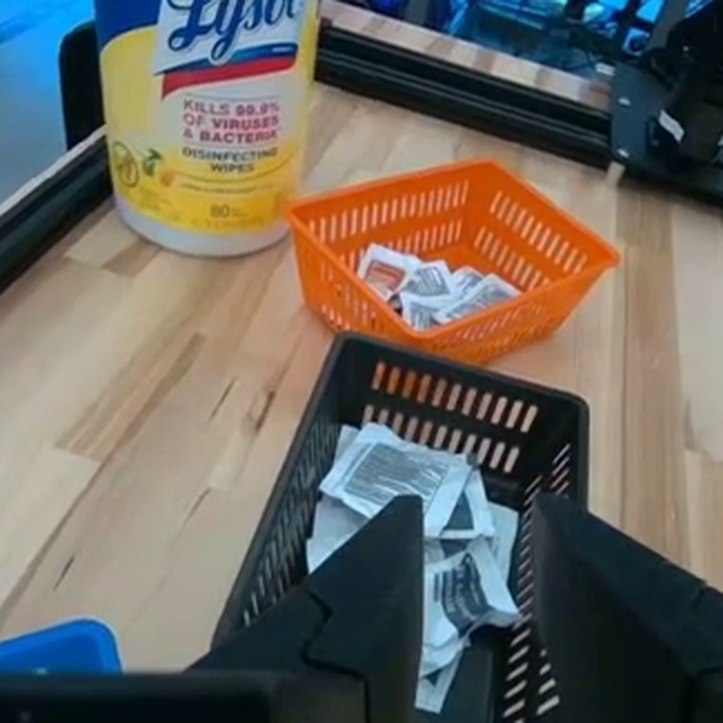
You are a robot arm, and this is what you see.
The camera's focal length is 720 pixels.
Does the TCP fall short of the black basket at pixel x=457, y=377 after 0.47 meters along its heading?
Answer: No
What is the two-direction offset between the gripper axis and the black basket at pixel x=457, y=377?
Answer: Right 0.007 meters, down 0.040 meters
